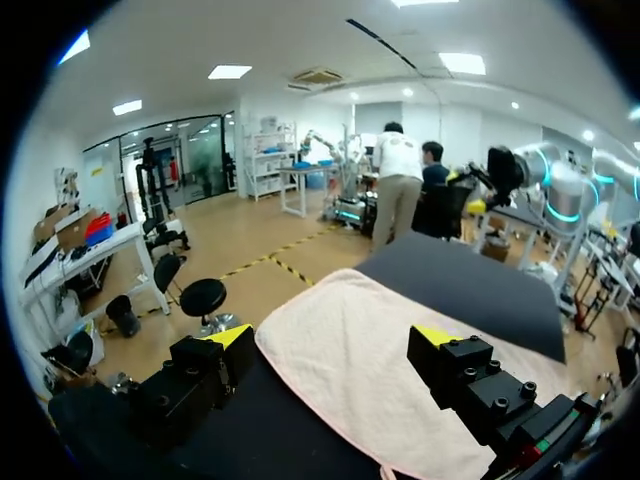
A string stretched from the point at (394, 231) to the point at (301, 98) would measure 350 centimeters.
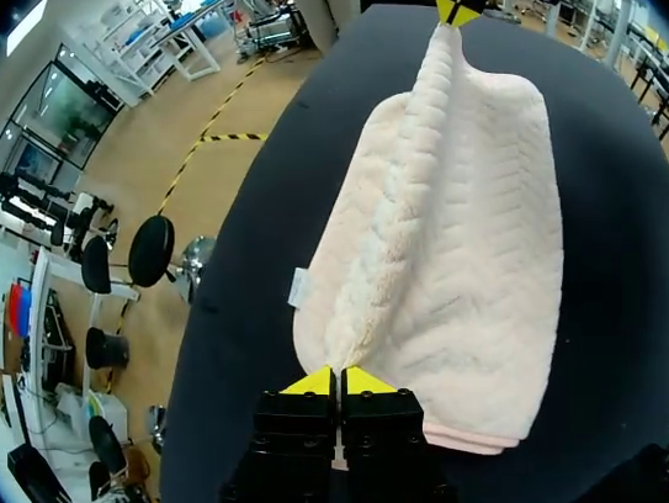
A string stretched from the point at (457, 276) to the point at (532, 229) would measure 7 centimeters.
